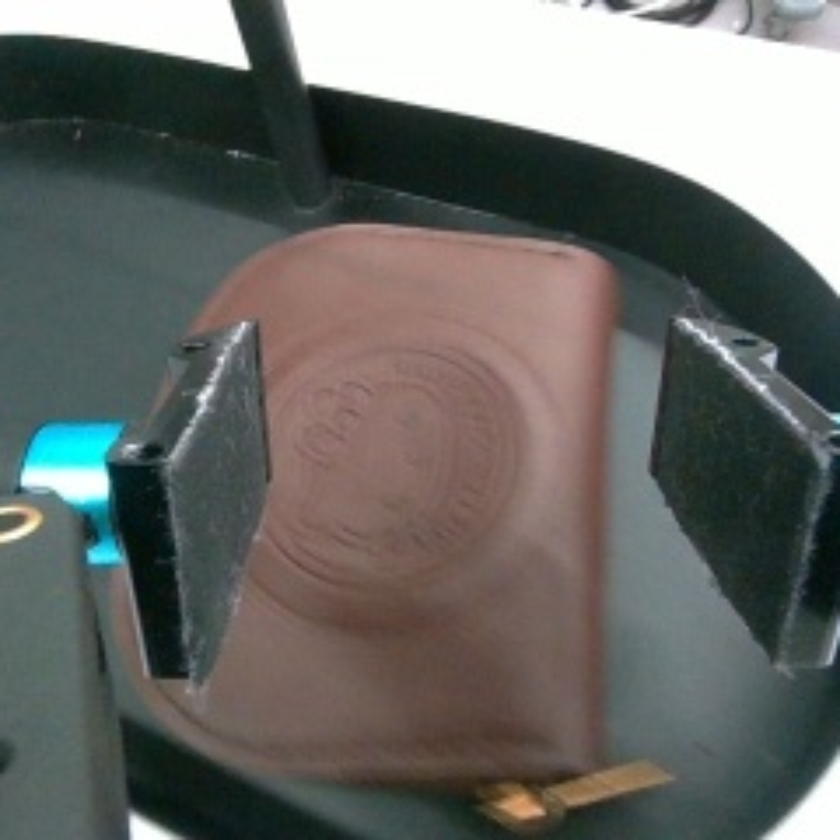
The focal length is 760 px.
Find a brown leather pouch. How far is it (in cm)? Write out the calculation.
Position in the image: (404, 463)
Edge pixels: (369, 778), (382, 229)
Size in pixels = √((382 - 369)² + (778 - 229)²) = 549 px
Actual size ≈ 11.1 cm
Distance = focal length · actual size / size in pixels = 760 · 11.1 / 549 = 15.4 cm
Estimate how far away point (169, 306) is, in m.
0.196
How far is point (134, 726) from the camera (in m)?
0.131
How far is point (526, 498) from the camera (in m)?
0.136
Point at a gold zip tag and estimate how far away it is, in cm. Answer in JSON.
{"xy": [544, 806], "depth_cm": 12.1}
